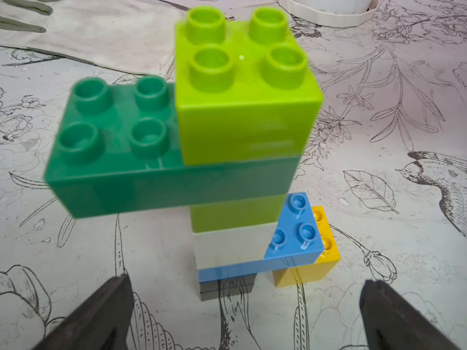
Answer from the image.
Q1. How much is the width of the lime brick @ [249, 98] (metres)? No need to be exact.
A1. 0.03 meters

